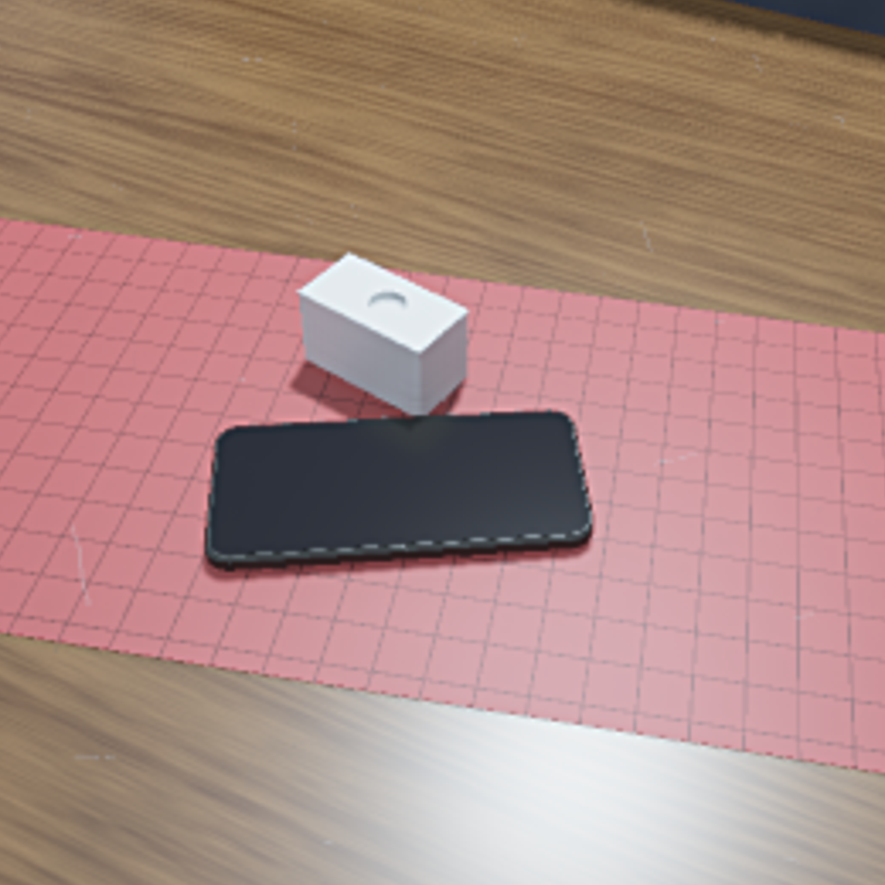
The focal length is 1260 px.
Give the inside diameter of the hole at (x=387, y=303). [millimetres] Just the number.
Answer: 16
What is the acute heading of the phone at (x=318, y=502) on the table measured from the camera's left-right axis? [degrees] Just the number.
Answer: 4
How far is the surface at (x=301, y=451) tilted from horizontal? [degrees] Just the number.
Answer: 0
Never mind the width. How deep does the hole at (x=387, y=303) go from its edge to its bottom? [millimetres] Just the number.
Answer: 4
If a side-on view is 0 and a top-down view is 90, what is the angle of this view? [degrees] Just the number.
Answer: 46
